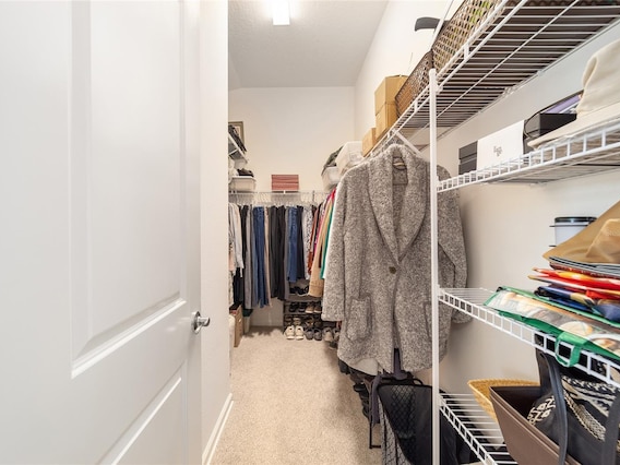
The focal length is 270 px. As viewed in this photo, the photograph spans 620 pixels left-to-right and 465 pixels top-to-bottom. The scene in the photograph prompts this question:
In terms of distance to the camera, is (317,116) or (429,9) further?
(317,116)

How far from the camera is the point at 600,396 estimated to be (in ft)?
1.80

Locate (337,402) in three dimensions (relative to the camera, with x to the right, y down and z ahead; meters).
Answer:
(0.17, 1.08, 1.73)

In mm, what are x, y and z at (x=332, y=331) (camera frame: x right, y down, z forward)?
(215, 998, 2737)

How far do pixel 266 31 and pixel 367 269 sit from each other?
2224mm

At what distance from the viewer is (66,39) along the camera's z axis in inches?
15.5

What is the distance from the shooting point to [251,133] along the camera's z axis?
10.4ft

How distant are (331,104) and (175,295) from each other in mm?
3036

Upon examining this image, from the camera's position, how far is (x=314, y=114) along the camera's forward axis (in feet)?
10.5

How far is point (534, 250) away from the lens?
915 mm

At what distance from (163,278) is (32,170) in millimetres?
397

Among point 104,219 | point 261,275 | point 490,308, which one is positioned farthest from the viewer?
point 261,275

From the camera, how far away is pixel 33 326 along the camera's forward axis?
0.34m

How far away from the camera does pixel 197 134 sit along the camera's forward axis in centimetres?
89

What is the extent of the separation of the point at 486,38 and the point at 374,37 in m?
2.02

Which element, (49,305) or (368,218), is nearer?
(49,305)

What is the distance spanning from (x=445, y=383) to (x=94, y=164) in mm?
1664

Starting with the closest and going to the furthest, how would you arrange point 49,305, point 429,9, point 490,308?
point 49,305
point 490,308
point 429,9

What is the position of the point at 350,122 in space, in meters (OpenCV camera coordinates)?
(0.47, -1.29, 3.20)

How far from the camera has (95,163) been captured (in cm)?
45

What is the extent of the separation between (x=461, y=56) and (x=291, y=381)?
2049mm

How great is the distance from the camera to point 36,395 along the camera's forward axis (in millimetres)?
348

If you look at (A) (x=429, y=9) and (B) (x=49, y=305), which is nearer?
(B) (x=49, y=305)
